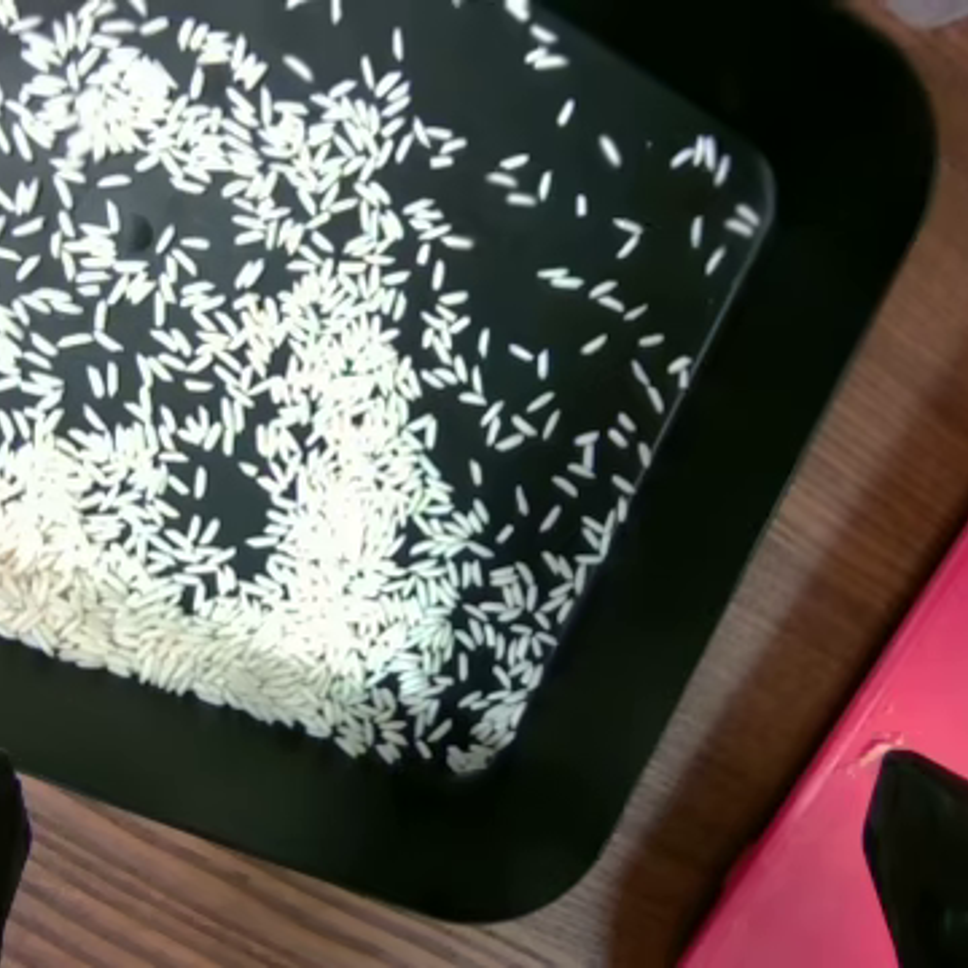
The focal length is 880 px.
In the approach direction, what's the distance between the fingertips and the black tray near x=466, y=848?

Around 6.4 centimeters.

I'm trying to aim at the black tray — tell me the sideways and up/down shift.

Right by 0.4 centimeters and down by 8.1 centimeters.

